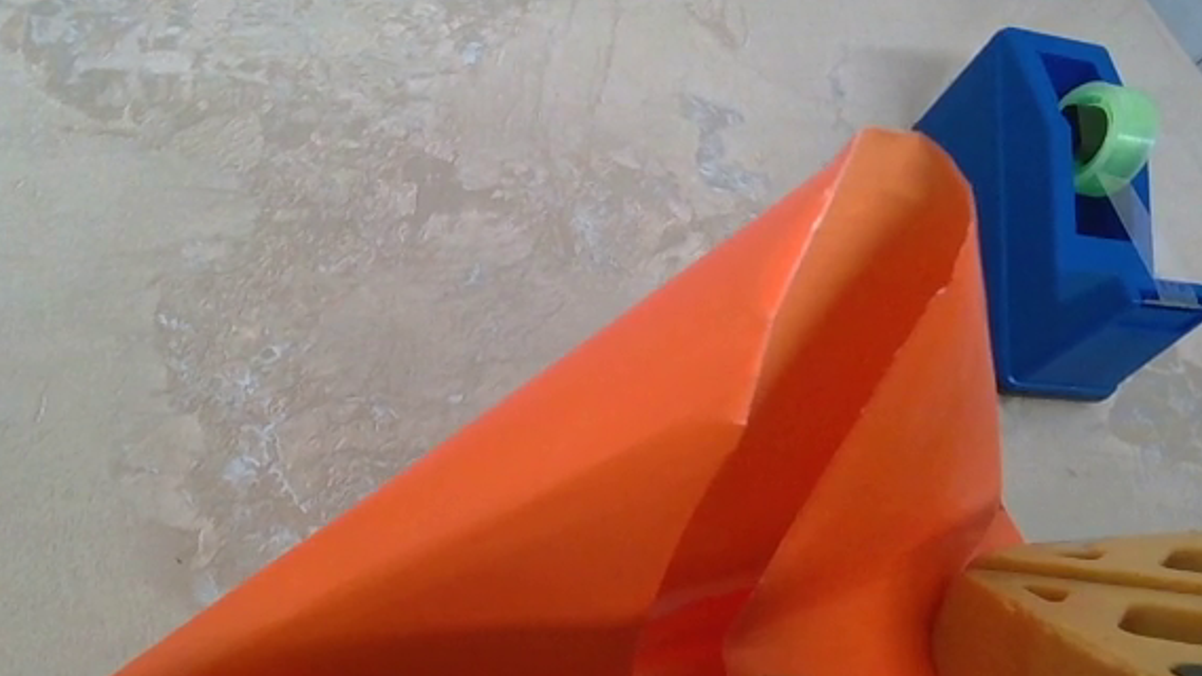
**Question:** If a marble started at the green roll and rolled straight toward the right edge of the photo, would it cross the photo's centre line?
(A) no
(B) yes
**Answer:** A

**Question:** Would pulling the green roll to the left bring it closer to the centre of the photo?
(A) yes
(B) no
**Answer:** A

